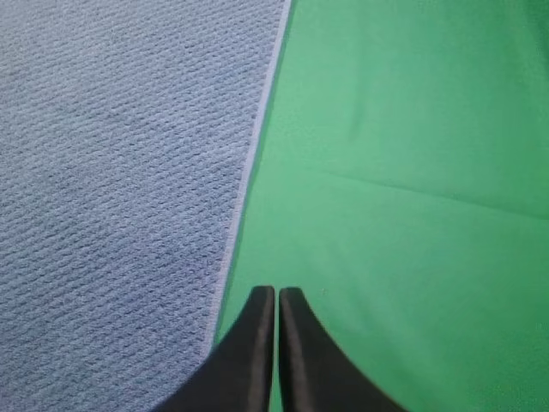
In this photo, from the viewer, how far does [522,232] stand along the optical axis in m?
0.411

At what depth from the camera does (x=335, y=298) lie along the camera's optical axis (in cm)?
38.8

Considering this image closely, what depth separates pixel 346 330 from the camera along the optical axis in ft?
1.260

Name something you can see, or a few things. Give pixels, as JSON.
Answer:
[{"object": "table", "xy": [413, 154]}]

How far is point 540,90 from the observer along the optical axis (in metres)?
0.454

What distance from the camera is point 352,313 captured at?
0.386m

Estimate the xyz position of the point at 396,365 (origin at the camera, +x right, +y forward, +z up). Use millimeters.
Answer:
(94, 376, -103)

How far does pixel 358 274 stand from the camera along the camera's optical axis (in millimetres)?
392

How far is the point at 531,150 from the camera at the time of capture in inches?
17.11

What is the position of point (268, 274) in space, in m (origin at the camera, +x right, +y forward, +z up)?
(0.002, 0.389, -0.040)

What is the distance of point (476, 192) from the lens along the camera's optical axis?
0.418 metres
